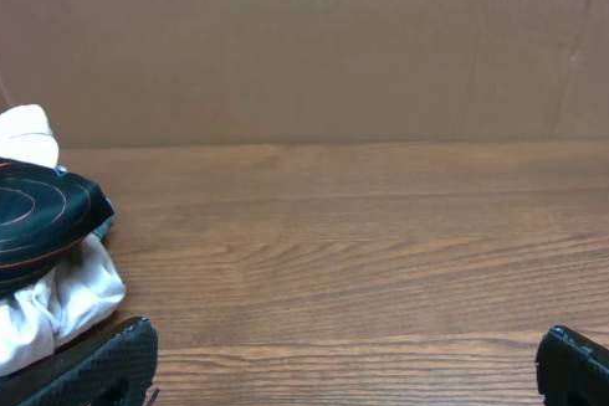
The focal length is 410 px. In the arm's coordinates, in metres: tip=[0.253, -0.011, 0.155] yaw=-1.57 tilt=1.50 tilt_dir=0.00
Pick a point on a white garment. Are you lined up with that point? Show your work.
White garment: pixel (14, 332)
Spot straight below the gripper: below the image
Error right in the image ≈ -0.195 m
Error up in the image ≈ 0.097 m
Image right, in the arm's axes = (cos(yaw), sin(yaw)) = (cos(-1.57), sin(-1.57)) = (0.001, -1.000)
Image up, in the arm's axes = (-sin(yaw), cos(yaw)) = (1.000, 0.001)
Move = error right · image right + error up · image up = -0.195 · (0.001, -1.000) + 0.097 · (1.000, 0.001) = (0.097, 0.195) m
Target = tip + move = (0.253, -0.011) + (0.097, 0.195) = (0.350, 0.184) m
Length of the move = √(0.097² + 0.195²) = 0.218 m
Lined up (within 0.02 m)? 0.218 ≥ 0.02, so no
